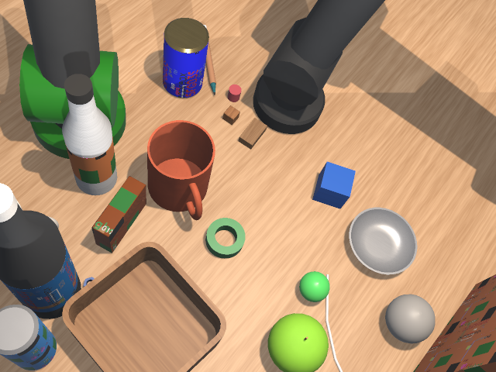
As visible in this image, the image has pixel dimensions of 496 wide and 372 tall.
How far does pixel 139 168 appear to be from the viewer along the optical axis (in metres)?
0.828

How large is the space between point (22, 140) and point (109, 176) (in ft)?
0.526

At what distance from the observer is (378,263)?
2.685 ft

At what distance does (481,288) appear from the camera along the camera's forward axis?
78.9 cm

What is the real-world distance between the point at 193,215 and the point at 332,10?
32.8 centimetres

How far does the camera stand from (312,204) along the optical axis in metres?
0.849

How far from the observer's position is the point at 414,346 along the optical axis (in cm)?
77.7

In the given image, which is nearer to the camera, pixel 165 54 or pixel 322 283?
pixel 322 283

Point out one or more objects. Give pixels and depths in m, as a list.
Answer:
- can [184, 56]: 0.796 m
- box [119, 214]: 0.721 m

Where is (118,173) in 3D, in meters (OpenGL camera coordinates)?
(-0.194, 0.019, -0.819)

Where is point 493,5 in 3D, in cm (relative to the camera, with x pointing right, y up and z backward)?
(49.9, 36.8, -111.1)

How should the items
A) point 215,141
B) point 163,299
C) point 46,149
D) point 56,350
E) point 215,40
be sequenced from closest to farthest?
point 56,350 < point 163,299 < point 46,149 < point 215,141 < point 215,40

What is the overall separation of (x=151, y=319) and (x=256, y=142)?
0.321 m

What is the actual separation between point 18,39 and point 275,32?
17.18 inches

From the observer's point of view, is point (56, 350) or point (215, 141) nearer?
point (56, 350)

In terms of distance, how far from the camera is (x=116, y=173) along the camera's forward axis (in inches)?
31.53

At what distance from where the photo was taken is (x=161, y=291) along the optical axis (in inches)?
29.53

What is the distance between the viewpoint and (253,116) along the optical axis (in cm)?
90.1
